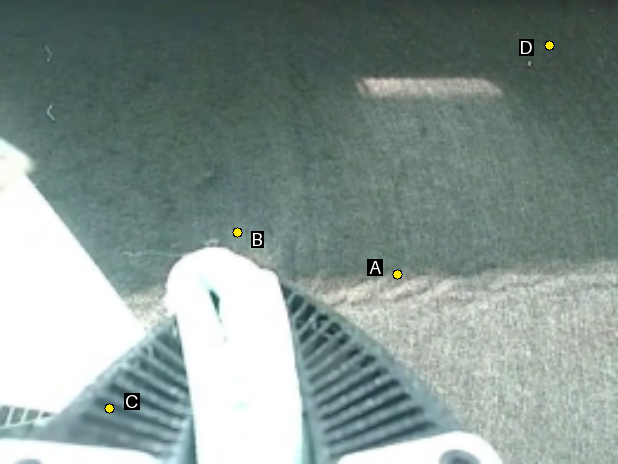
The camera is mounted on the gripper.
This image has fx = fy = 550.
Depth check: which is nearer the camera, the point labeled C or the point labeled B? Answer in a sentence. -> Of the point labeled C and the point labeled B, the shallower in depth is the point labeled C.
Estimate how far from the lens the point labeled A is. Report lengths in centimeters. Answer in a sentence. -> The image puts the point labeled A at a depth of 24.2 centimeters.
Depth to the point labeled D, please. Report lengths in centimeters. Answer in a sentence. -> The z-distance from the camera to the point labeled D is 33.5 centimeters.
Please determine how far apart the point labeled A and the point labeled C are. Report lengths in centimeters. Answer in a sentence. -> Between the point labeled A and the point labeled C, the distance is 16.8 centimeters.
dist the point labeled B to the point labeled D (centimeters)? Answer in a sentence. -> The actual distance between the point labeled B and the point labeled D is close to 23.2 centimeters.
